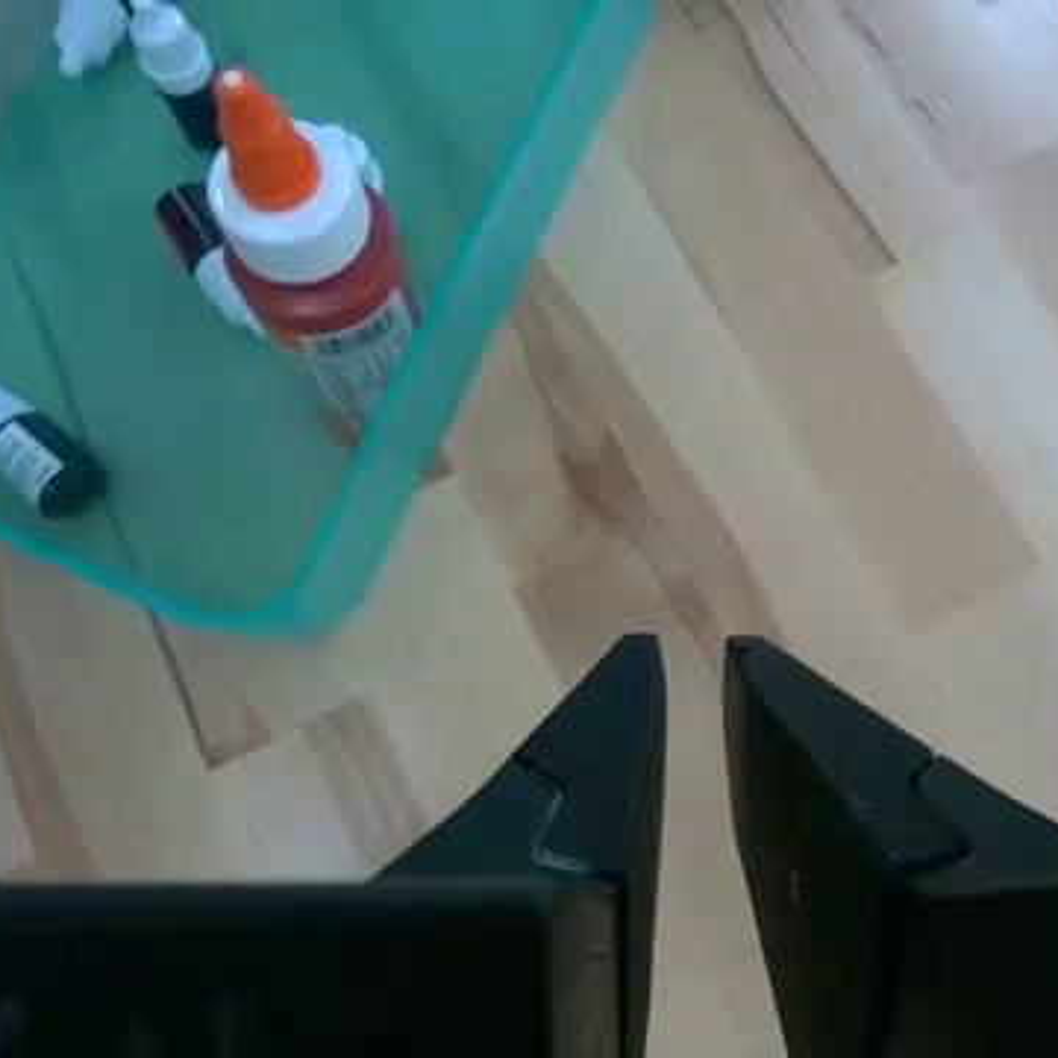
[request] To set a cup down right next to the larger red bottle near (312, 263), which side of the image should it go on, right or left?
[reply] Left.
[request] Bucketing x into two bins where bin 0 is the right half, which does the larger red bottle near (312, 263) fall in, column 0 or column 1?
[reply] Column 1.
